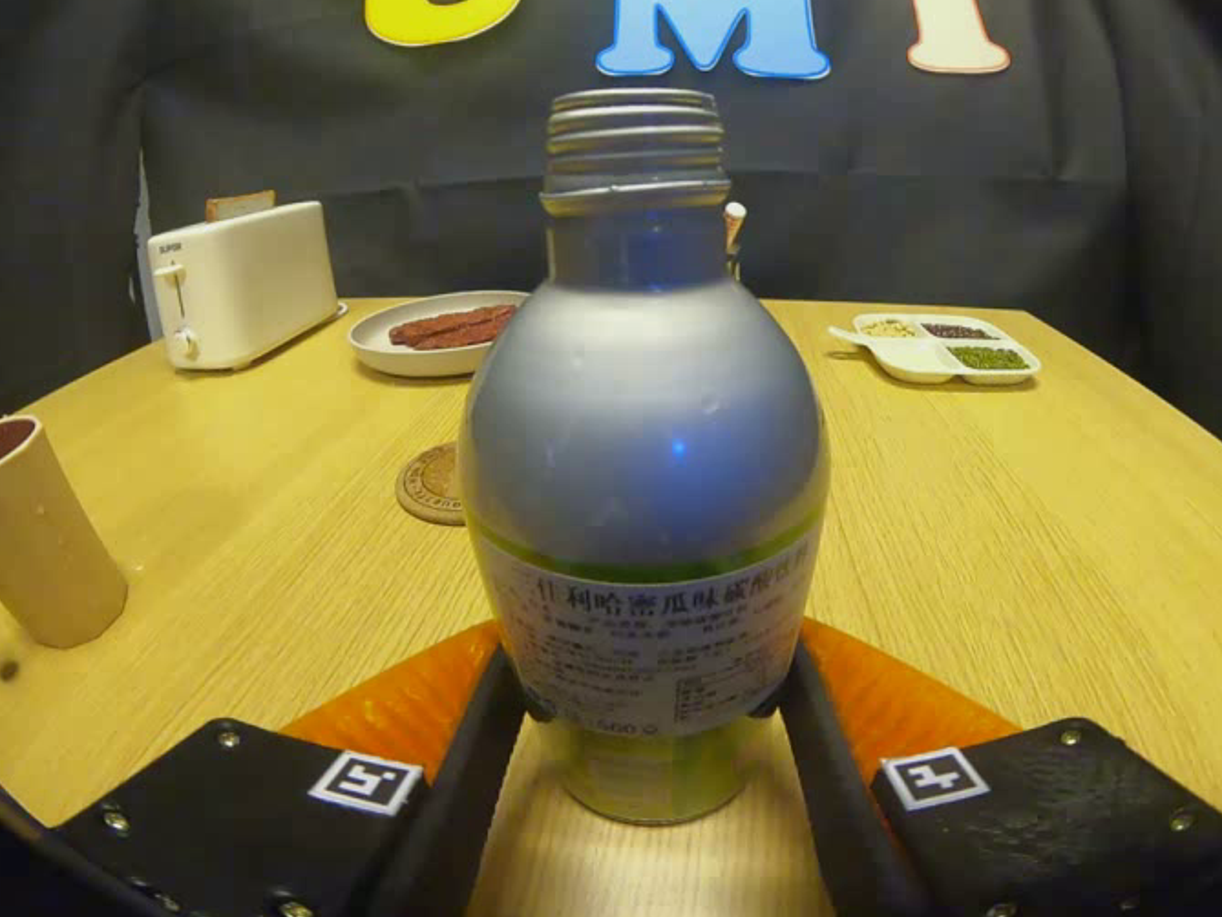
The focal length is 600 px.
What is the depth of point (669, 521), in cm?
8.1
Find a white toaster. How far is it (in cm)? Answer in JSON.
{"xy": [242, 267], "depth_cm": 49.5}
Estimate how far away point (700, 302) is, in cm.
9.0
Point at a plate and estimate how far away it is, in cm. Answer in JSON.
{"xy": [388, 358], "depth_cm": 45.6}
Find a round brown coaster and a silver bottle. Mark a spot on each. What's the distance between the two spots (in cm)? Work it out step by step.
Round brown coaster: pixel (428, 481), depth ≈ 32.2 cm
Silver bottle: pixel (638, 441), depth ≈ 8.1 cm
Gap in the image plane ≈ 14.0 cm
Depth gap = 32.2 − 8.1 = 24.1 cm
Distance = √(gap in the image plane² + depth gap²) = √(14.0² + 24.1²) = 27.9 cm
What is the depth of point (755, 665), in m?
0.10
